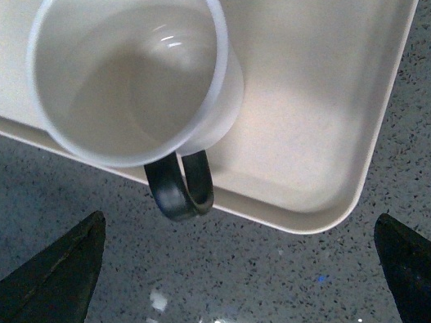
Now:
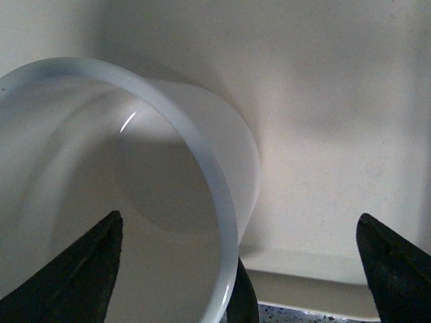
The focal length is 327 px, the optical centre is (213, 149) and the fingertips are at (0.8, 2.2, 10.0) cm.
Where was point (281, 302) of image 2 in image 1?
[231, 208]
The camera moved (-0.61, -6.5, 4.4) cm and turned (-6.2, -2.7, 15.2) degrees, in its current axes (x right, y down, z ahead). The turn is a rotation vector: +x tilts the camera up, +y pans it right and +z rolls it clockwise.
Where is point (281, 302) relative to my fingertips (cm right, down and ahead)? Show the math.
Match in image 1: (231, 208)
Lens distortion: small
Corrected for the turn = (231, 208) rotated by (6.2, 2.7, -15.2) degrees = (256, 164)
Shift in y = 164 - 302 = -138 px
Pixels from centre = 164 - 149 = 15 px
Depth = (focal length × move down - pixels from centre × move ahead) / shift = (327 × (-6.5) - 15 × 4.4) / (-138) = (-2125.5 - 66) / (-138) = -2191.5 / (-138) = 15.9 cm
Right of the camera = (x - centre x) × depth / focal length = (281 - 213) × 15.9 / 327 = 3.3 cm
Down from the camera = (y - centre y) × depth / focal length = (302 - 149) × 15.9 / 327 = 7.4 cm
From the fingertips = (right, down, depth) - fingertips = (3.3, 7.4, 15.9) - (0.8, 2.2, 10.0) = (2.5, 5.2, 5.9) cm
Between the fingers? no
